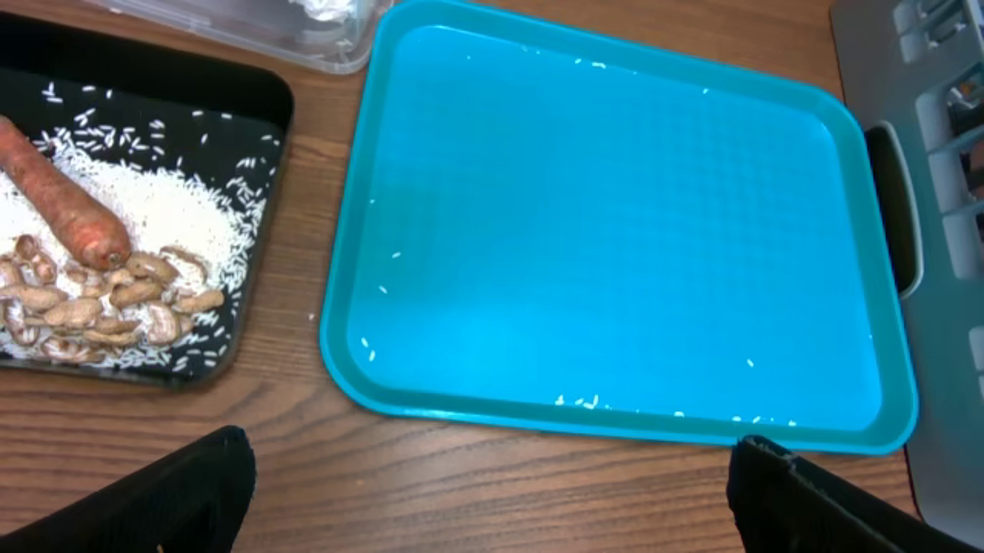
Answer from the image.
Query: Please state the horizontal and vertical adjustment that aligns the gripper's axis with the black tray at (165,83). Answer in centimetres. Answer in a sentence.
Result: The in-plane displacement from the gripper axis to the black tray at (165,83) amounts to 19.9 centimeters left and 4.6 centimeters up.
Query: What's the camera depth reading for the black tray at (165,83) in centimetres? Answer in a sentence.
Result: The black tray at (165,83) appears at a camera distance of 30.1 centimeters.
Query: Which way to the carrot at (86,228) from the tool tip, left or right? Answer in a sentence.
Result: From the hand's current position, the carrot at (86,228) is to the left.
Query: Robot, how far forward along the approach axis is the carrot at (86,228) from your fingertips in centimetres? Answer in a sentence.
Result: The approach depth from the fingertips to the carrot at (86,228) is about 16.6 centimeters.
